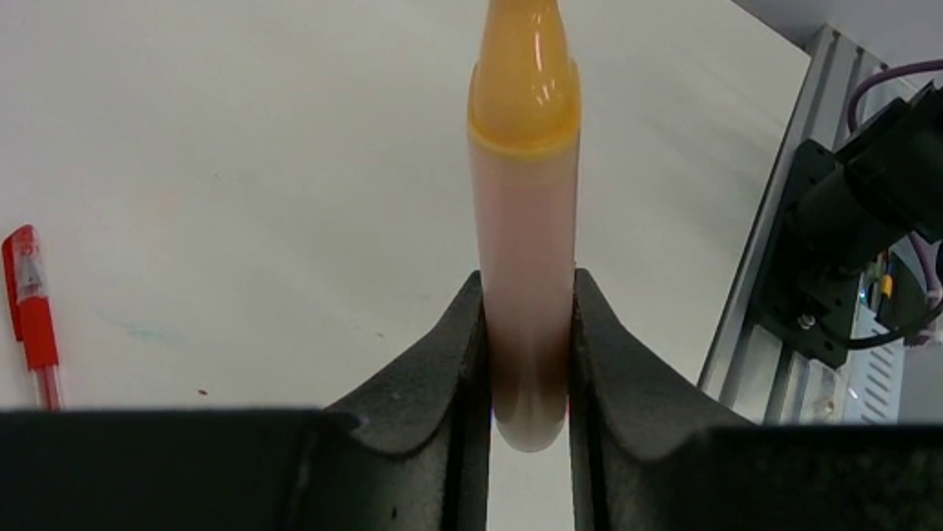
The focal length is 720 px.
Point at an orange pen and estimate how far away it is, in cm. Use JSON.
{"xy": [522, 92], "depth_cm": 8.3}
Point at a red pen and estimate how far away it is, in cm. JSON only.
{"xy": [33, 325], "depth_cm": 28.5}
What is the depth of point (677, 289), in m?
0.45
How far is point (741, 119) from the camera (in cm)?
57.6
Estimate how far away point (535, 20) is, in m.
0.08
